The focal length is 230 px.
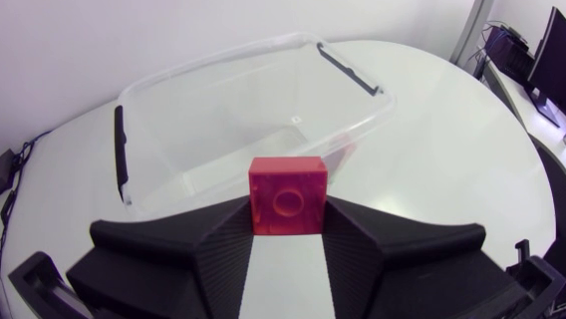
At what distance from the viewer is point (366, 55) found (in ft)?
1.97

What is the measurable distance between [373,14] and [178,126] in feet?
2.34

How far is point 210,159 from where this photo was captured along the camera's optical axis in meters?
0.37

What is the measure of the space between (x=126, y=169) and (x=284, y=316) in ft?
0.83

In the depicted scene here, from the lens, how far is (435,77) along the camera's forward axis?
56.9 centimetres

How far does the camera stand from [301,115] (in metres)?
0.42

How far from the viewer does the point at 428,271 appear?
0.126 ft

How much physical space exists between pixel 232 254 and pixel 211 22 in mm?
548

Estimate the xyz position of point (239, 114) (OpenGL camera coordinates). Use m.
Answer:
(-0.067, 0.069, -0.337)

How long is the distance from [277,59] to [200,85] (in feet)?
0.38

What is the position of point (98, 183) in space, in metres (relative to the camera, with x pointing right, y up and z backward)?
(-0.362, -0.058, -0.332)

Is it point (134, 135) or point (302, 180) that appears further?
point (134, 135)

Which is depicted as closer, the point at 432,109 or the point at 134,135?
the point at 134,135

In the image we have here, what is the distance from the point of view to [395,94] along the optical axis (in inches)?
19.67

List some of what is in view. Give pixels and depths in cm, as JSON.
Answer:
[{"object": "red duplo brick", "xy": [287, 188], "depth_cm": 9.4}, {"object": "open container", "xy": [375, 101], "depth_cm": 24.3}]

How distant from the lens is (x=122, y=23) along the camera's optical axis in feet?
1.11

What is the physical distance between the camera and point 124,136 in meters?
0.17

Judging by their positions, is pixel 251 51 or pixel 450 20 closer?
pixel 251 51
